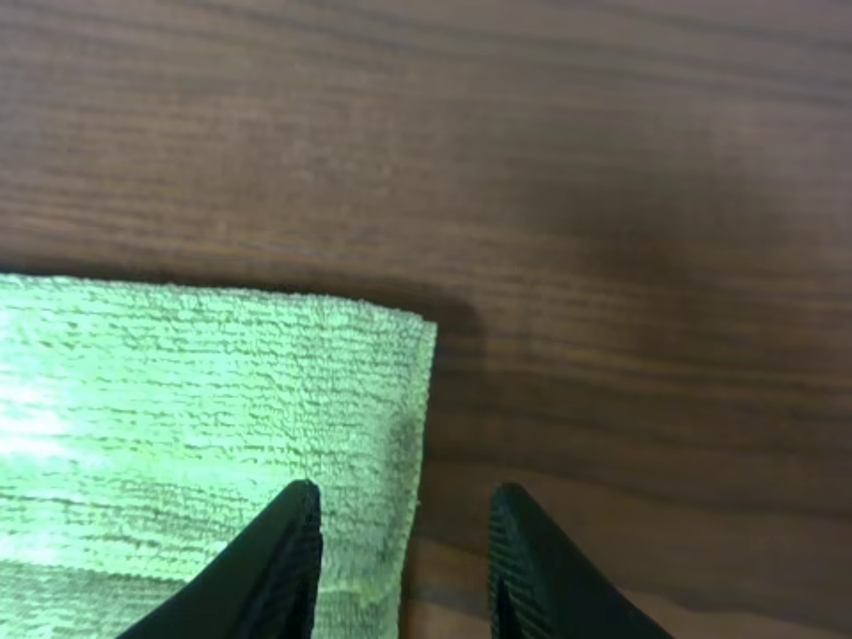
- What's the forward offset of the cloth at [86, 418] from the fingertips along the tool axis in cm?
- roughly 4.0 centimetres
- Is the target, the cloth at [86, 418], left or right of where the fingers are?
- left
